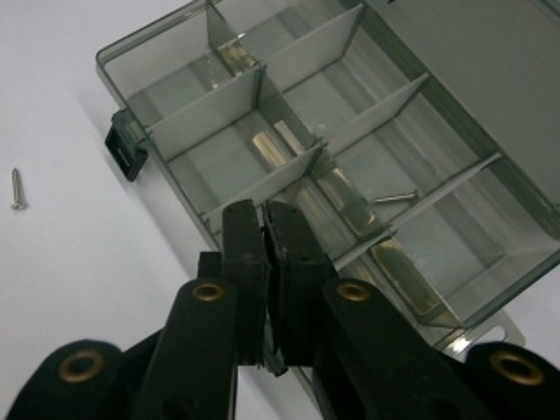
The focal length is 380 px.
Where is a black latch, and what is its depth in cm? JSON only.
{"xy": [128, 153], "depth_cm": 19.5}
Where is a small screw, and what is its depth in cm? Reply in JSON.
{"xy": [18, 205], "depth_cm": 20.5}
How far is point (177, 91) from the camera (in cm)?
22.4
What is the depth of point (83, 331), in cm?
19.0
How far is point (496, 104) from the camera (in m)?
0.21
